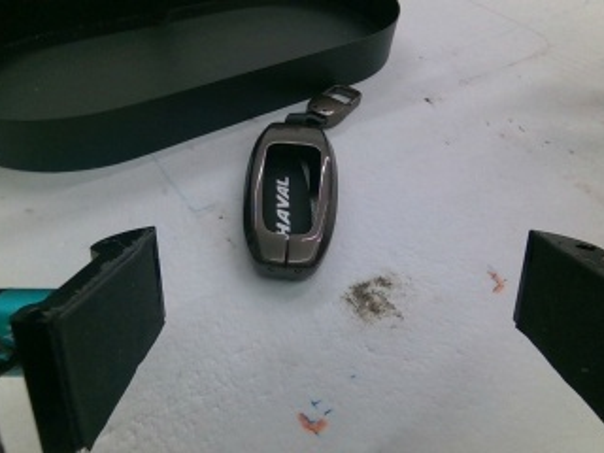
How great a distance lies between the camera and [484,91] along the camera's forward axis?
10.93 inches

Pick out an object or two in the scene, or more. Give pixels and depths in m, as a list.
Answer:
- key fob (289, 202): 0.184 m

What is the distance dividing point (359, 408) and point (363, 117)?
0.168 meters

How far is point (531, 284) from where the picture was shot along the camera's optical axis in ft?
0.305

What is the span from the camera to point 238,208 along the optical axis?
0.192 meters

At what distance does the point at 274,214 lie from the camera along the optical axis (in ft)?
0.580

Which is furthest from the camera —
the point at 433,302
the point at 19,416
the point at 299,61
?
the point at 299,61

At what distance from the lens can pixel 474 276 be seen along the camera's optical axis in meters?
0.177

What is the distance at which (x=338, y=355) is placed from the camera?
5.88 inches

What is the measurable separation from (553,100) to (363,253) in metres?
0.198

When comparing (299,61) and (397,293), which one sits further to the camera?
(299,61)

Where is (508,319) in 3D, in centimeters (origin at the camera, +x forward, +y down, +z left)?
(16.4, 3.7, -8.3)

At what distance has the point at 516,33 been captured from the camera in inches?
13.63

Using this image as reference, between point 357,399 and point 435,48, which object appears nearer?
point 357,399

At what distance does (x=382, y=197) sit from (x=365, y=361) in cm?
8.6

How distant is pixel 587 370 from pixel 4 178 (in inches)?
9.23

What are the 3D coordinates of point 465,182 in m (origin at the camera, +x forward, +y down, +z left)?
(0.216, -0.023, -0.086)

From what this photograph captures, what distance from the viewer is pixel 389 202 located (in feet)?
0.662
